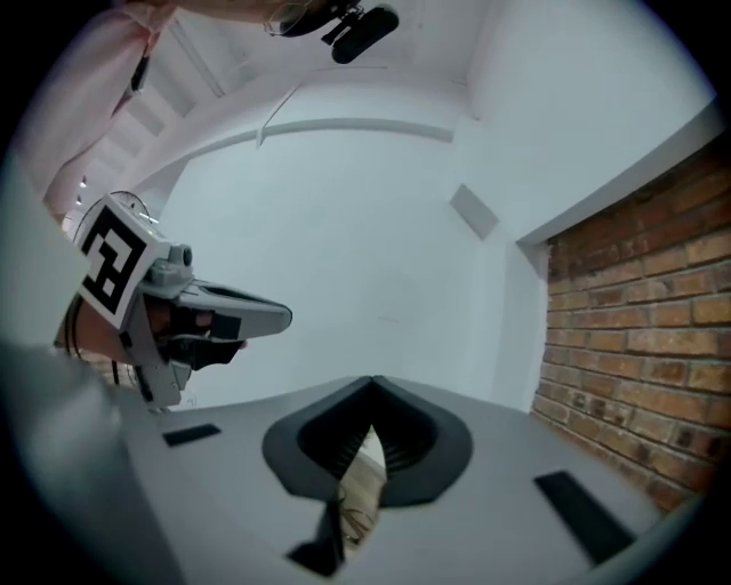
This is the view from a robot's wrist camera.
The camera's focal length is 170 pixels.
Operator: please estimate depth for the spot at <495, 285>
Answer in centimetres. Digits only.
Robot: 54.6
Operator: please estimate depth for the spot at <486, 158>
Answer in centimetres. Digits only.
Robot: 56.6
Operator: please estimate depth for the spot at <232, 255>
Answer in centimetres. Digits only.
Robot: 73.3
Operator: please estimate depth for the spot at <515, 337>
Answer in centimetres. Digits only.
Robot: 46.6
Operator: please estimate depth for the spot at <304, 221>
Answer in centimetres. Digits only.
Robot: 73.2
Operator: please estimate depth for the spot at <318, 194>
Answer in centimetres. Digits only.
Robot: 74.9
